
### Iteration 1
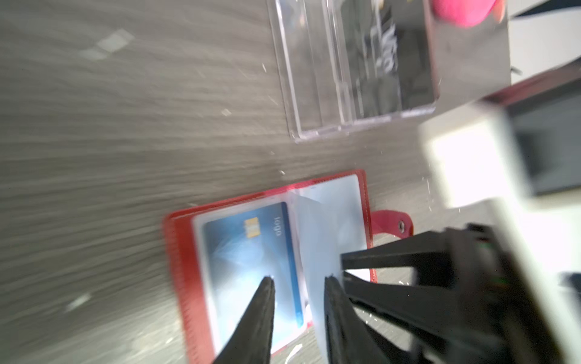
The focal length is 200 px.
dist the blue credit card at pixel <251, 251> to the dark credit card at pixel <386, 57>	6.2 inches
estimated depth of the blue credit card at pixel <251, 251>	5.4 inches
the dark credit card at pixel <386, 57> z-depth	5.7 inches

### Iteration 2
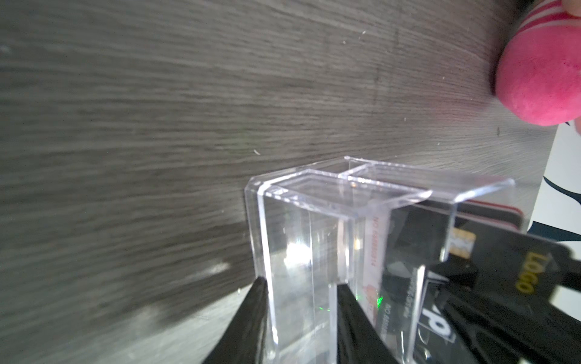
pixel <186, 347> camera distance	3.6 inches

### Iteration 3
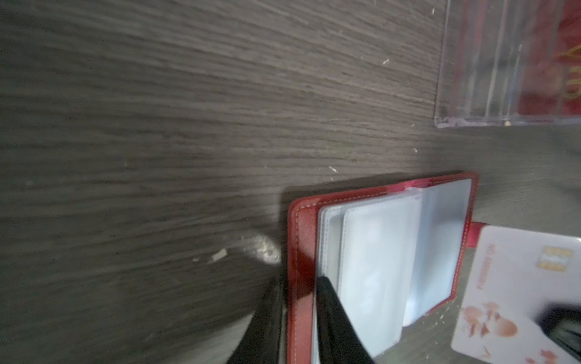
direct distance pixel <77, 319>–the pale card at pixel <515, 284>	7.8 inches
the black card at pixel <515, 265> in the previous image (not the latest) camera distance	2.7 inches
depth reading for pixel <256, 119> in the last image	3.1 inches
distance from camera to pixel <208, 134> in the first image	5.0 inches
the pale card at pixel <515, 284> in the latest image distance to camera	4.4 inches
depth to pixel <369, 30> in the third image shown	3.7 inches
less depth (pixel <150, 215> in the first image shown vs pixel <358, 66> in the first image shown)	Pixel <150, 215> in the first image shown
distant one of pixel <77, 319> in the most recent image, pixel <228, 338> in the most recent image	Pixel <228, 338> in the most recent image
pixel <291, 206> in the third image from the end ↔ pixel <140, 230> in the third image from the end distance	3.6 inches
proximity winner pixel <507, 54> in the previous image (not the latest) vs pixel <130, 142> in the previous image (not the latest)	Pixel <130, 142> in the previous image (not the latest)
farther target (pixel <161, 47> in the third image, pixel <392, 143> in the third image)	Pixel <392, 143> in the third image
